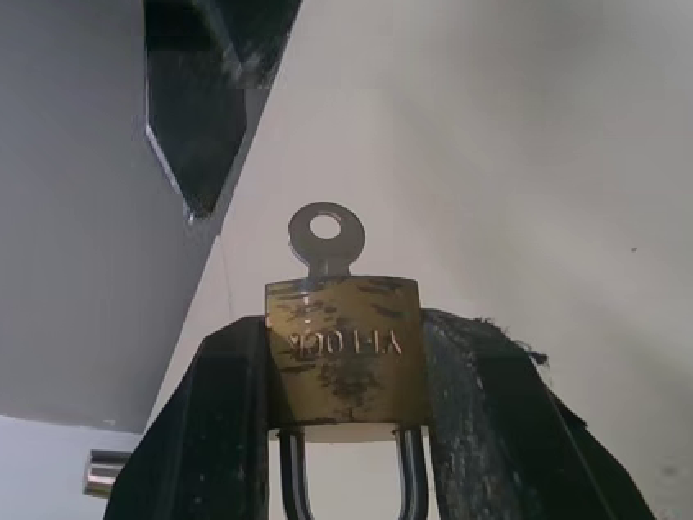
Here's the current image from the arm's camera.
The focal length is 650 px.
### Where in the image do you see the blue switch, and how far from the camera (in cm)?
This photo doesn't show any blue switch.

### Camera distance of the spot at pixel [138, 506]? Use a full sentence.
The scene depth at the spot at pixel [138, 506] is 6.2 cm.

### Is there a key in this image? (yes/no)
yes

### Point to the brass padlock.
[343, 358]

